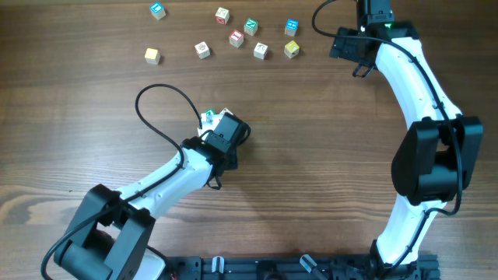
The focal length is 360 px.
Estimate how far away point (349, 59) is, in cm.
79.3
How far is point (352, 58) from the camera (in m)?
0.792
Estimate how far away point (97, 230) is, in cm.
48.0
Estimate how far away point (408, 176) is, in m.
0.502
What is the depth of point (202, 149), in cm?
62.3
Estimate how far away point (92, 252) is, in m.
0.446
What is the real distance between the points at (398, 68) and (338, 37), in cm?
28.0
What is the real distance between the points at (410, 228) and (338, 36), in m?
0.447
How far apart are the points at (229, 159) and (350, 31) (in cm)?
39.2
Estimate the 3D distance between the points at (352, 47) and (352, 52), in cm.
1.2
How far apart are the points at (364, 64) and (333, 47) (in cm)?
8.2
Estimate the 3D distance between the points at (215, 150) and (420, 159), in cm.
33.1
